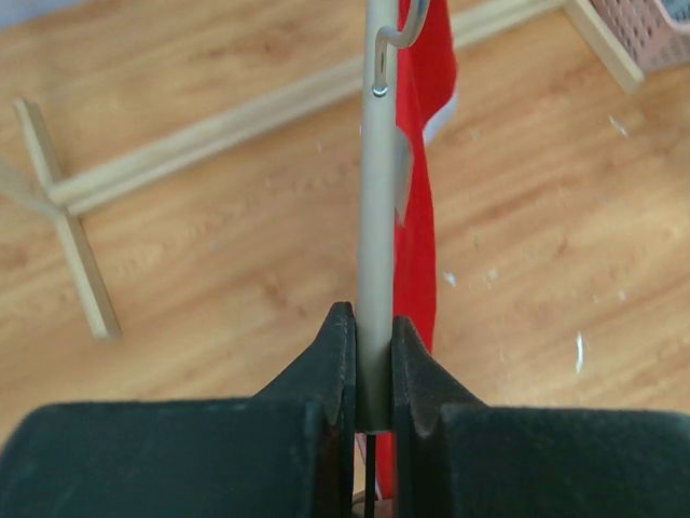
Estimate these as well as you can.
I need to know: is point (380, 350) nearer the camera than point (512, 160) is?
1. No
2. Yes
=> 2.
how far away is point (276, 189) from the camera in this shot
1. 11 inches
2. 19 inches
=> 2.
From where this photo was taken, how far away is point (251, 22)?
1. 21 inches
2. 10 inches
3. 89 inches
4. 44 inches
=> 1.
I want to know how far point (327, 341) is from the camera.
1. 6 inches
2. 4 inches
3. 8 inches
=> 2.
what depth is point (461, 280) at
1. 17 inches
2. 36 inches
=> 1.
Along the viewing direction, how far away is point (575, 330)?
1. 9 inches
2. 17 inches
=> 2.
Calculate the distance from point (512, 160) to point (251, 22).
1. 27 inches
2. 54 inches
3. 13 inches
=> 3.
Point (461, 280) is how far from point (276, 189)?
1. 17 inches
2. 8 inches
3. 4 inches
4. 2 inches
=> 2.
